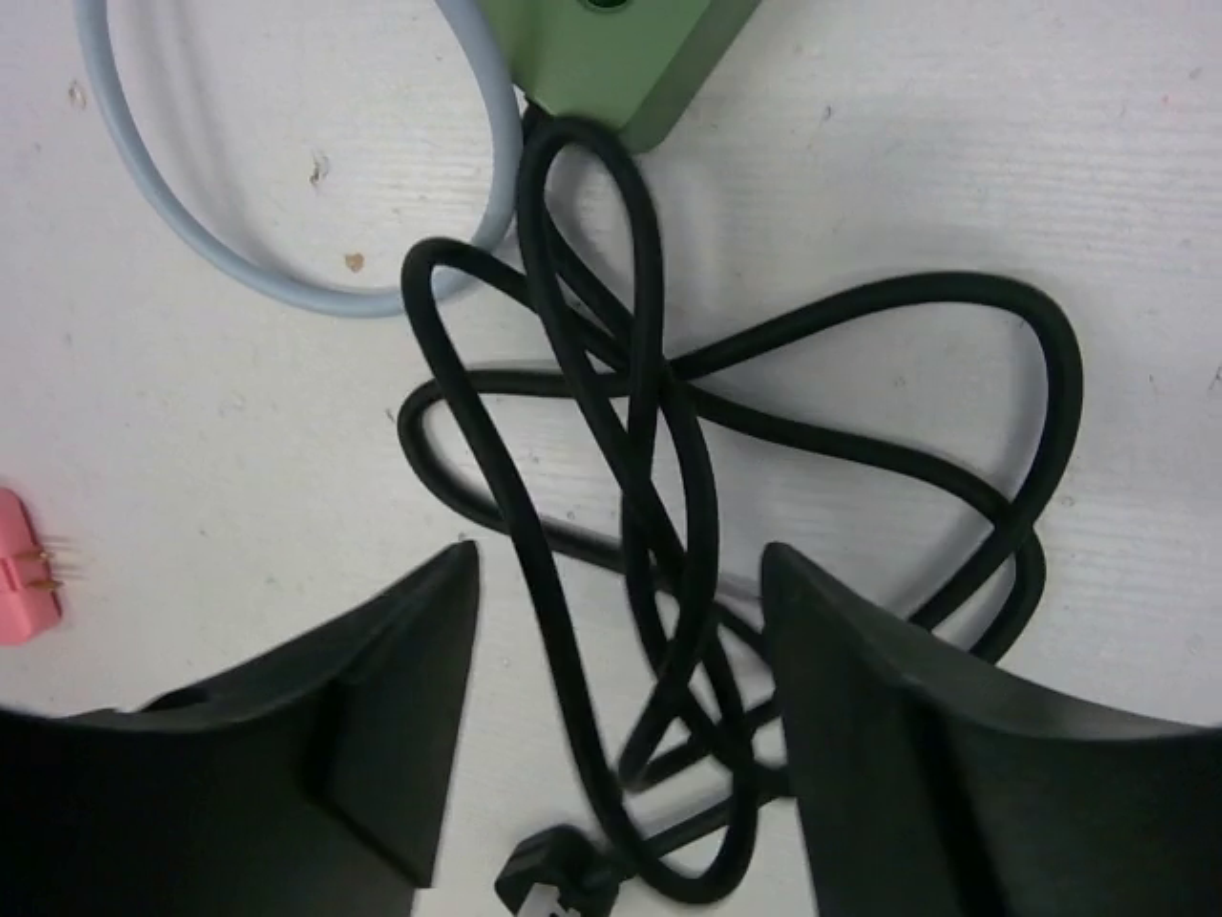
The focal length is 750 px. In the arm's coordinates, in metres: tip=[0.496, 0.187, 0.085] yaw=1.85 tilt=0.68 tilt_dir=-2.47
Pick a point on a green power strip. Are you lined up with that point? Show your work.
Green power strip: at (625, 65)
Where the gripper would land if lowered vertically: (662, 511)
Offset right in the image ≈ -0.010 m
Offset up in the image ≈ 0.097 m
Image right, in the arm's axes = (cos(yaw), sin(yaw)) = (cos(1.85), sin(1.85)) = (-0.276, 0.961)
Image up, in the arm's axes = (-sin(yaw), cos(yaw)) = (-0.961, -0.276)
Move = offset right * image right + offset up * image up = -0.010 * (-0.276, 0.961) + 0.097 * (-0.961, -0.276) = (-0.090, -0.036) m
New position = tip + move = (0.496, 0.187) + (-0.090, -0.036) = (0.406, 0.151) m
Length of the move = sqrt((-0.090)^2 + (-0.036)^2) = 0.097 m
Lined up (within 0.02 m)? 0.097 >= 0.02, so no
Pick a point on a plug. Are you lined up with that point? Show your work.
Plug: at (541, 883)
Where the gripper would land if lowered vertically: (662, 511)
Offset right in the image ≈ -0.050 m
Offset up in the image ≈ -0.148 m
Image right, in the arm's axes = (cos(yaw), sin(yaw)) = (cos(1.85), sin(1.85)) = (-0.276, 0.961)
Image up, in the arm's axes = (-sin(yaw), cos(yaw)) = (-0.961, -0.276)
Move = offset right * image right + offset up * image up = -0.050 * (-0.276, 0.961) + (-0.148) * (-0.961, -0.276) = (0.156, -0.007) m
New position = tip + move = (0.496, 0.187) + (0.156, -0.007) = (0.652, 0.180) m
Length of the move = sqrt(0.156^2 + (-0.007)^2) = 0.156 m
Lined up (within 0.02 m)? 0.156 >= 0.02, so no
